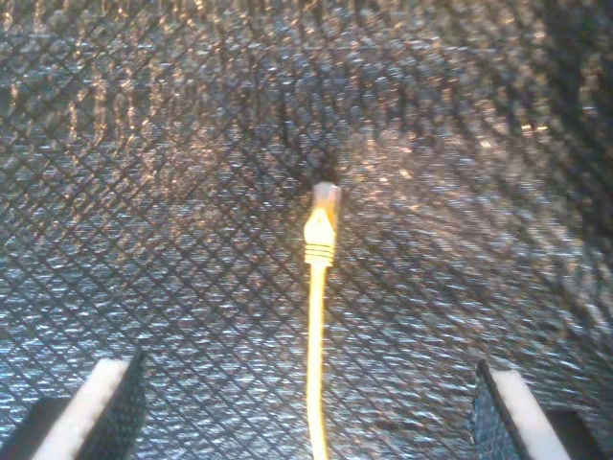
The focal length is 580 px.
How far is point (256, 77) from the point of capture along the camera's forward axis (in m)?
0.269

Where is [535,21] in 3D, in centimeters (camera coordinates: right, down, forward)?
(10.4, -9.6, 27.4)

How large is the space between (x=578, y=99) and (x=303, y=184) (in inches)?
5.34

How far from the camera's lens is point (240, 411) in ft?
0.888

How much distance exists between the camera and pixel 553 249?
0.910 feet

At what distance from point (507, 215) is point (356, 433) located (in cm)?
12.4

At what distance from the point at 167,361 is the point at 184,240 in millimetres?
56

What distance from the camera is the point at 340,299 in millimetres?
274

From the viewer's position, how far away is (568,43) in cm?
27.5

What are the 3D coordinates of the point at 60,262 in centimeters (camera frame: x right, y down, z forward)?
(-11.5, 1.6, 26.7)

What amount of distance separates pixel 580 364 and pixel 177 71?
233mm

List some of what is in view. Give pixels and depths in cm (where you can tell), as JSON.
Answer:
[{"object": "cable", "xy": [316, 326]}, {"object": "plug", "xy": [326, 206], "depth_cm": 26.5}]

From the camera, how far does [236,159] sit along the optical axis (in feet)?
0.887

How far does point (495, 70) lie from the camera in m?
0.274

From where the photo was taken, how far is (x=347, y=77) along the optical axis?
0.271 m
